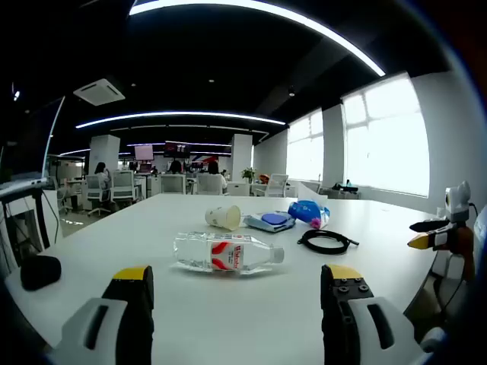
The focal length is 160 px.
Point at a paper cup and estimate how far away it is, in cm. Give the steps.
Position in the image: (222, 217)
Edges: (205, 217), (240, 217)
Span in pixels = 240 − 205 = 35 px
Real span ≈ 10.0 cm
Depth = focal length × real span / span in pixels = 160 × 10.0 / 35 = 45.7 cm
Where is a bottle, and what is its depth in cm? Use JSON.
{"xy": [203, 251], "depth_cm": 22.8}
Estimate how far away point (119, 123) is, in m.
4.031
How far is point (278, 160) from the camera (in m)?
5.879
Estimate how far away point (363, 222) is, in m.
0.550
